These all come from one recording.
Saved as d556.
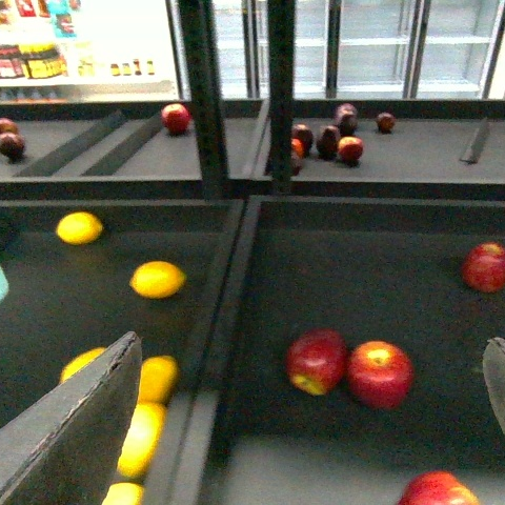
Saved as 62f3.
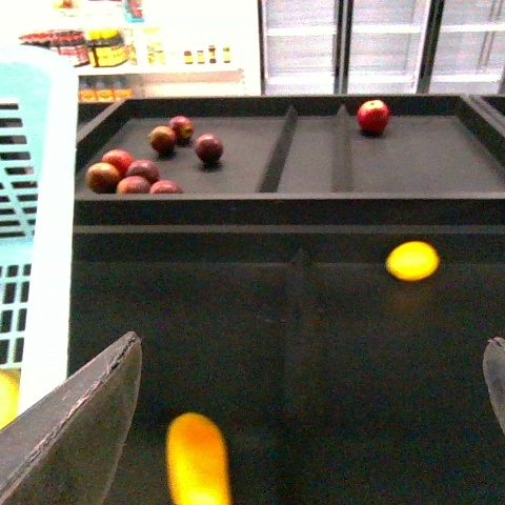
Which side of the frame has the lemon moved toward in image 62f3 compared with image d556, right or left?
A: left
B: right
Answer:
B: right
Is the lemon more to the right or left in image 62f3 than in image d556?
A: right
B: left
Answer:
A: right
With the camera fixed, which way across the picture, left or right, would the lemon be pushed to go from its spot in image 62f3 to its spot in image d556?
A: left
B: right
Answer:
A: left
